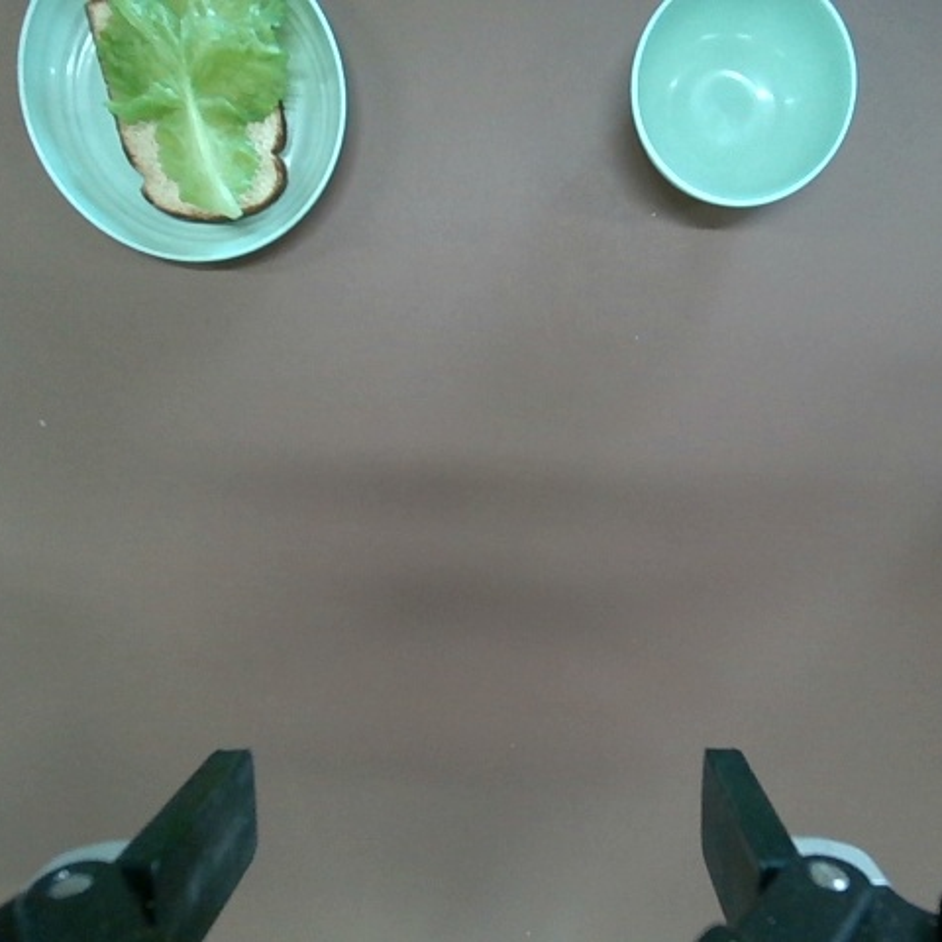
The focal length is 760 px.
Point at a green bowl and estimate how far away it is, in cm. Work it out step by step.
Location: (742, 97)
Endpoints: (630, 104), (856, 104)
Apparent size = 856 - 630 = 226 px
Real size ≈ 13.5 cm
Depth = focal length * real size / apparent size = 760 * 13.5 / 226 = 45.4 cm
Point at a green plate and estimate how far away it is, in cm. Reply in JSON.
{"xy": [44, 101], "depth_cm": 47.2}
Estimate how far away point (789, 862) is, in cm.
11.1
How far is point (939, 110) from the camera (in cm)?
50.1
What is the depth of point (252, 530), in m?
0.55
